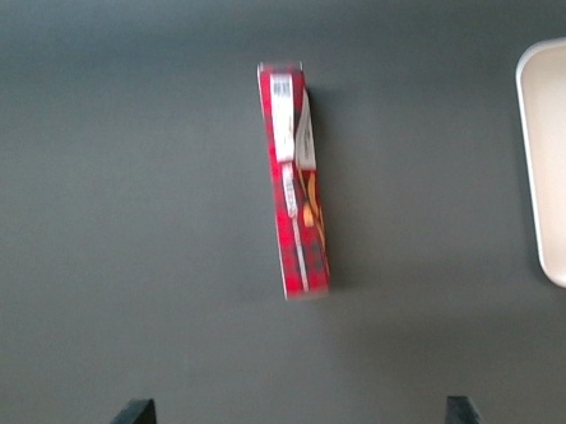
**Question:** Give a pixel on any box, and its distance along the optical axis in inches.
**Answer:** (293, 178), 18 inches

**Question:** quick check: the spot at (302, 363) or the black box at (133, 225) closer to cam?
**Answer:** no black box in view

